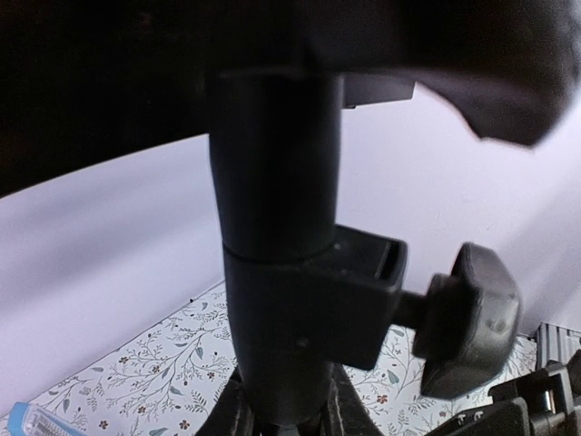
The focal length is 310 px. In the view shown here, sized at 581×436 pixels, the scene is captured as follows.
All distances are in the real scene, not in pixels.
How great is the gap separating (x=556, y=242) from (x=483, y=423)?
1.832 ft

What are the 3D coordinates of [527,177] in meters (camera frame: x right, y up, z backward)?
(0.438, 0.066, -0.445)

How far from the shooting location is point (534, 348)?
1.470ft

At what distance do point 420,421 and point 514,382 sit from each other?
0.355 metres

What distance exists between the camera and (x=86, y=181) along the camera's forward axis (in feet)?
1.433

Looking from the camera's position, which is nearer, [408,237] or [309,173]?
[309,173]

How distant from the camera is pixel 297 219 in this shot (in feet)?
0.143

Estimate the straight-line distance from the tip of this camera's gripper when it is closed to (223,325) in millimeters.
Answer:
549

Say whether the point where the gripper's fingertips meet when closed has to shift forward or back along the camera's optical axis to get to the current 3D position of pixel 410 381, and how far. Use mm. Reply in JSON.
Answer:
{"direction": "forward", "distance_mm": 353}

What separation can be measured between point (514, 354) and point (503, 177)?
0.345 metres

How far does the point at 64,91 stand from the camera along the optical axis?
0.114 ft

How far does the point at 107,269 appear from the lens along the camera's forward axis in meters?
0.496

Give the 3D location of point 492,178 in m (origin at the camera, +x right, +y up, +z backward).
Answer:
(0.383, 0.066, -0.490)

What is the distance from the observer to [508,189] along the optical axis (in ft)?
1.562

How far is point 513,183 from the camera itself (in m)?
0.467

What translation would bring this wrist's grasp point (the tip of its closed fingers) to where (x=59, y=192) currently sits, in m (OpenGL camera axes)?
(-0.363, 0.086, -0.306)

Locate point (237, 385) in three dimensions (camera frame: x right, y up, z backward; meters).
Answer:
(-0.013, -0.046, -0.073)

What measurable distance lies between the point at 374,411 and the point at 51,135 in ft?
1.687

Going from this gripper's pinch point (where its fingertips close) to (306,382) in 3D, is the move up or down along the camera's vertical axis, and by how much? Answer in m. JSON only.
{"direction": "up", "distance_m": 0.017}

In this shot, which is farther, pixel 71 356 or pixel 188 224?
pixel 188 224

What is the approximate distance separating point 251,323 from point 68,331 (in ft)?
1.930

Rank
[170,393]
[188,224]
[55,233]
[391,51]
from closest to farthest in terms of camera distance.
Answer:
[391,51] < [55,233] < [170,393] < [188,224]

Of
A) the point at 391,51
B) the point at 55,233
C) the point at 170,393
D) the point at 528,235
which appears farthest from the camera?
the point at 528,235

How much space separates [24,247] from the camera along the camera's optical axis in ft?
1.195

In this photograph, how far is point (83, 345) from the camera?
0.467 meters

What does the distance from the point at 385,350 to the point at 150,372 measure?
434 mm

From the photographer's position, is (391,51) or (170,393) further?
(170,393)
